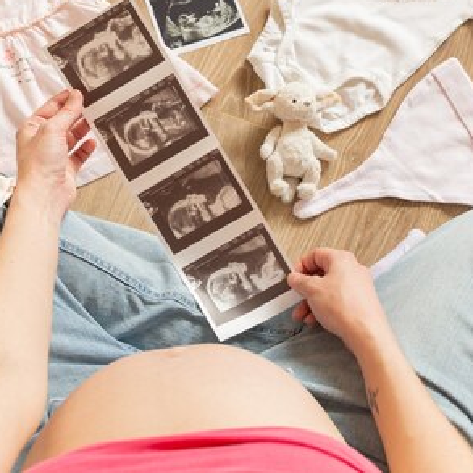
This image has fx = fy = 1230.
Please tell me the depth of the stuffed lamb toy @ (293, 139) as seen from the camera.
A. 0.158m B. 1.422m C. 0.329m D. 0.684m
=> B
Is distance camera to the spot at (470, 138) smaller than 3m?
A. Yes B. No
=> A
